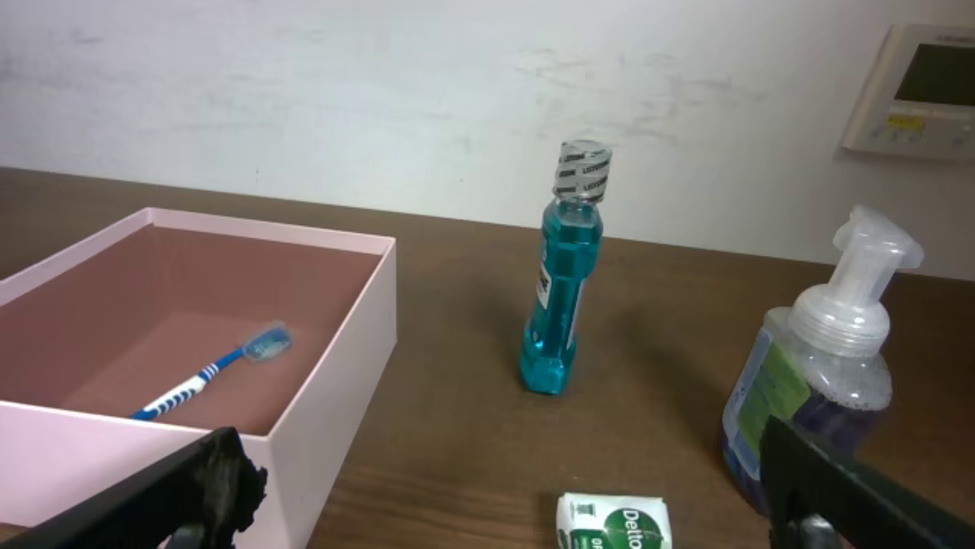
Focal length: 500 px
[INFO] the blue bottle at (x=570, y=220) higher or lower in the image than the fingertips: higher
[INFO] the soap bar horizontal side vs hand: right
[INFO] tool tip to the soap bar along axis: 9.7 cm
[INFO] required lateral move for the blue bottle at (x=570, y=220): right
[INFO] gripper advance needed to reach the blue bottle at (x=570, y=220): 21.4 cm
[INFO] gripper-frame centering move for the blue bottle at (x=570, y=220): 5.1 cm to the right; 2.4 cm down
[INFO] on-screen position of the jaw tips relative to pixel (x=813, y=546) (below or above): above
